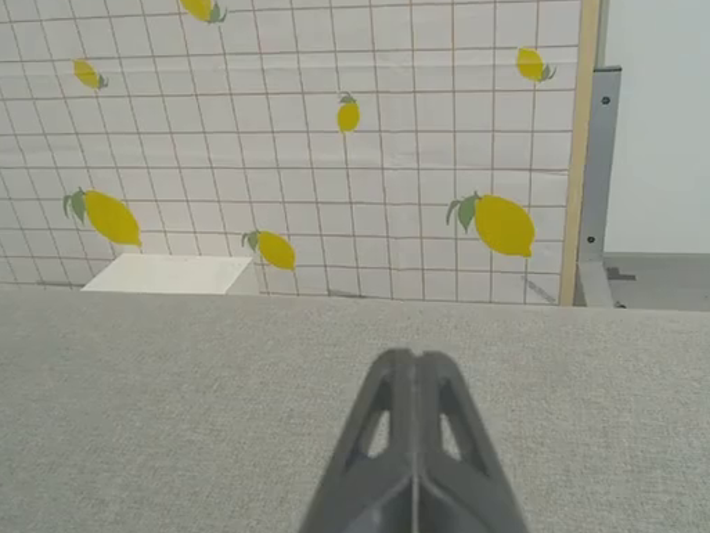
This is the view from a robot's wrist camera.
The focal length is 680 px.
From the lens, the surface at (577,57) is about 77 centimeters away.
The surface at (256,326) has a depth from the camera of 43 centimeters.
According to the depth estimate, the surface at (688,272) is 102 centimeters from the camera.
